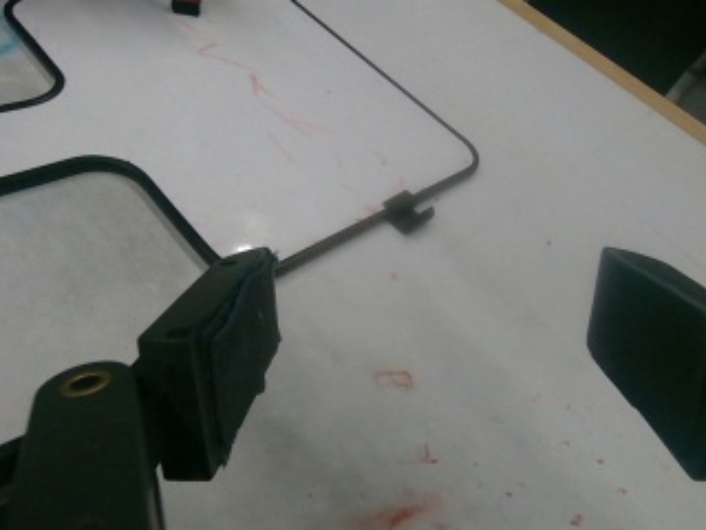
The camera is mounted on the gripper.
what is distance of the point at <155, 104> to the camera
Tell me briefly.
Its depth is about 23 centimeters.
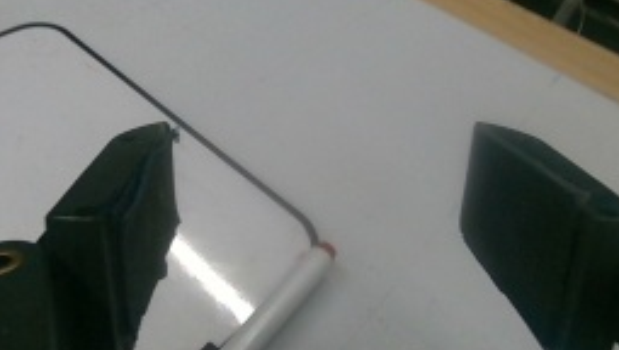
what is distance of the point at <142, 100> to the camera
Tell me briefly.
Its depth is about 25 centimeters.
